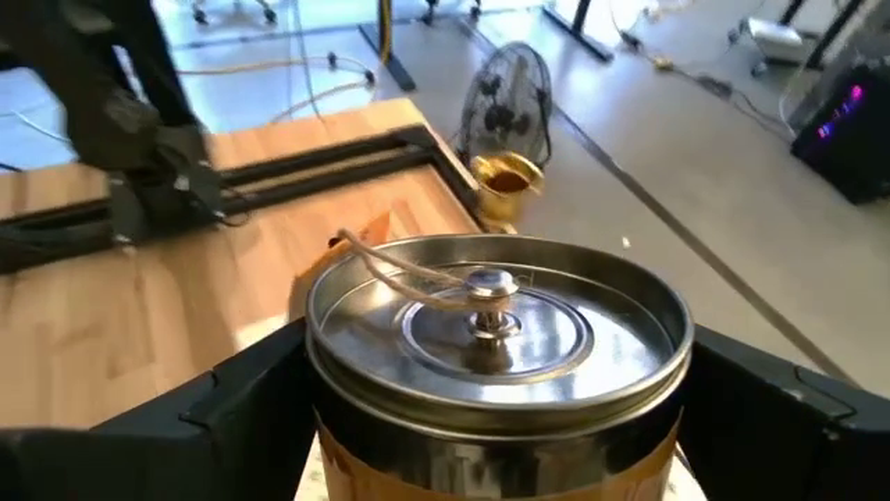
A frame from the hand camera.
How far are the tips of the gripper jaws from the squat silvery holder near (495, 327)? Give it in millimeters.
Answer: 21 millimeters
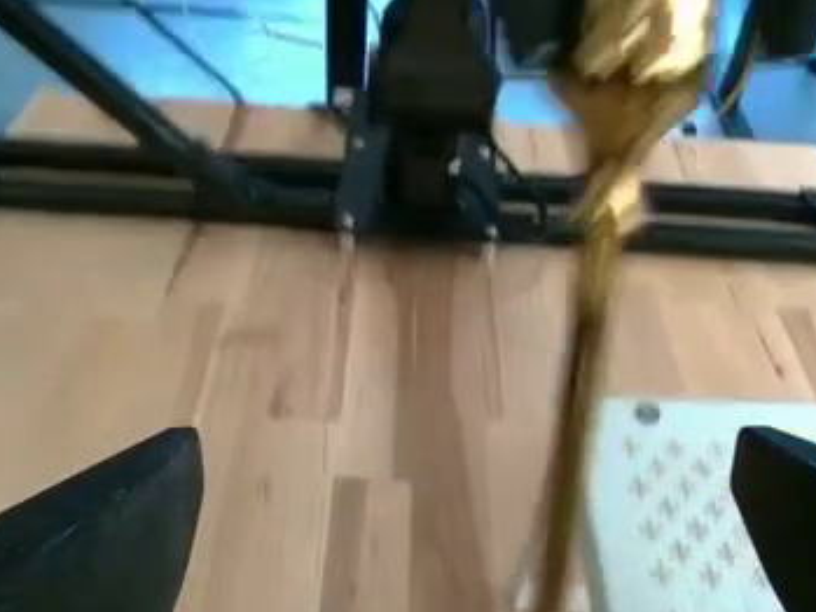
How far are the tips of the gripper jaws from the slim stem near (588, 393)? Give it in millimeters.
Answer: 17 millimeters
